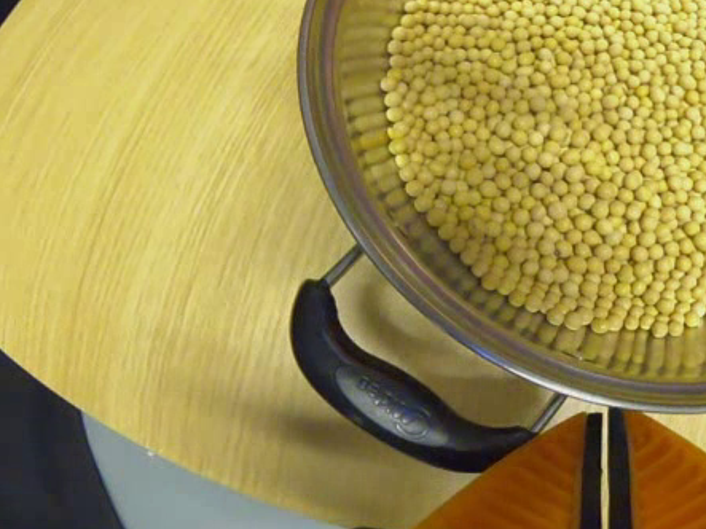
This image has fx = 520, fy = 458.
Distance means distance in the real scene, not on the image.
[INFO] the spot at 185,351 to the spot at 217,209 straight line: 68 millimetres
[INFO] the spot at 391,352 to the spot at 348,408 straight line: 55 millimetres
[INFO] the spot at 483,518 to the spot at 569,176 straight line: 139 millimetres
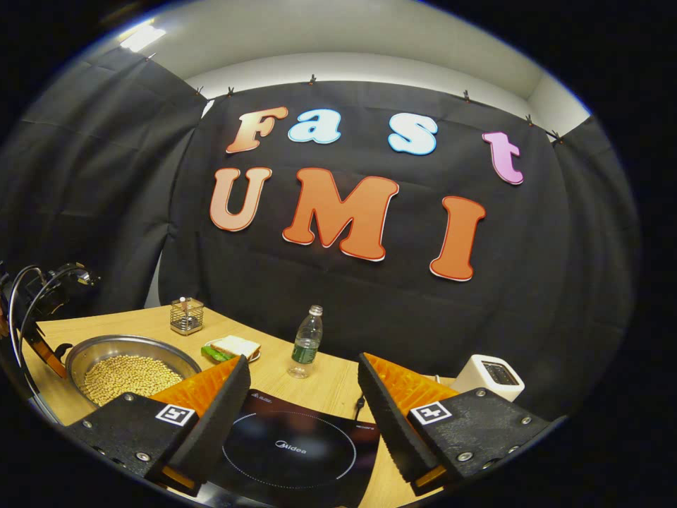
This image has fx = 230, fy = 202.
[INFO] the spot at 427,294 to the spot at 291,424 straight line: 560 millimetres
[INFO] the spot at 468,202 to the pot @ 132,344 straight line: 1020 millimetres
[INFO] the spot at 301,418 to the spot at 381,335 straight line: 459 millimetres
